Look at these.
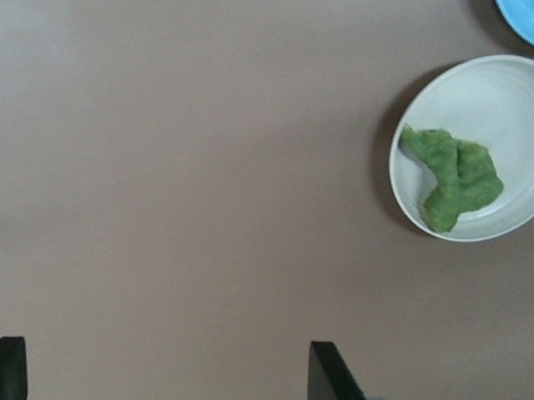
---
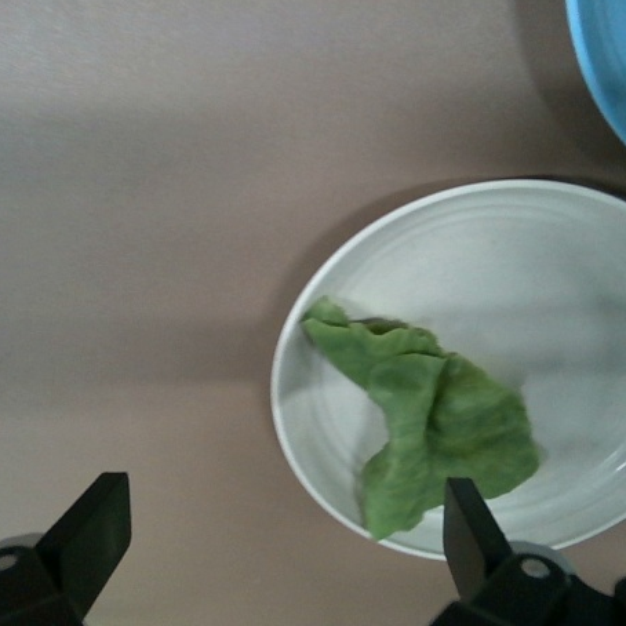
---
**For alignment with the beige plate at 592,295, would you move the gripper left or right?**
right

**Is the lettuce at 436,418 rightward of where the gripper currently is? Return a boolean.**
true

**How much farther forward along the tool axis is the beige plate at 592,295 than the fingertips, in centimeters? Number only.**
8.1

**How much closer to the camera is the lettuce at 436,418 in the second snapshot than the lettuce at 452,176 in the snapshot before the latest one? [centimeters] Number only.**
24.2

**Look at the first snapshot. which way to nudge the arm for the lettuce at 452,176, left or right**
right

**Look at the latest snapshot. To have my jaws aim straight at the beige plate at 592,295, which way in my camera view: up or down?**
up

